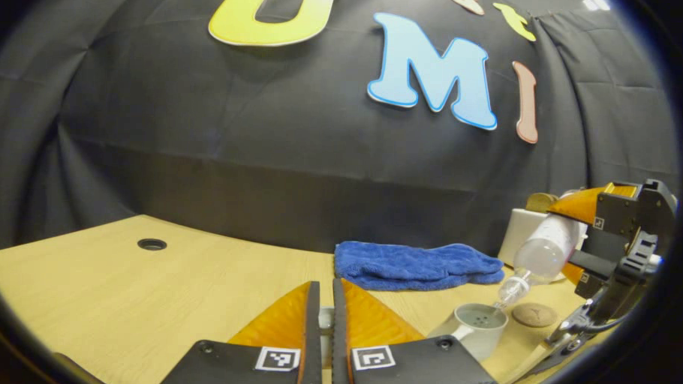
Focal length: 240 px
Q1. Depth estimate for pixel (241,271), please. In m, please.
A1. 0.350 m

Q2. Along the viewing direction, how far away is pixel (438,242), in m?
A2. 0.581 m

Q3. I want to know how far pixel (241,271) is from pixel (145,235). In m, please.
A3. 0.233 m

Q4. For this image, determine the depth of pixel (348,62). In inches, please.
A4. 18.8 in

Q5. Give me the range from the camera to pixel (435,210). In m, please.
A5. 0.562 m

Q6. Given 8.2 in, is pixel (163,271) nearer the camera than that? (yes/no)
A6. no

